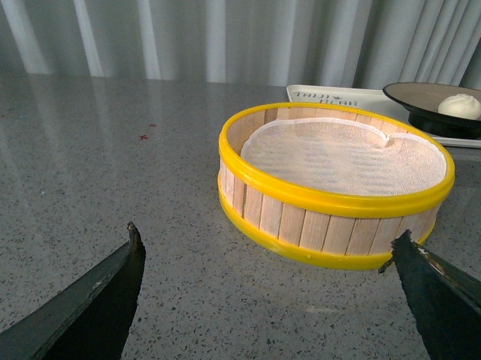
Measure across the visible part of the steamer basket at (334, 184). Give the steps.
True size ≈ 17.8 cm
Edges: (220, 167), (440, 205)
Size in pixels = √((440 - 220)² + (205 - 167)²) = 223 px
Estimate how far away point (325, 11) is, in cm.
64.7
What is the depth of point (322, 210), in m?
0.208
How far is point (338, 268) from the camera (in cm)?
23.2
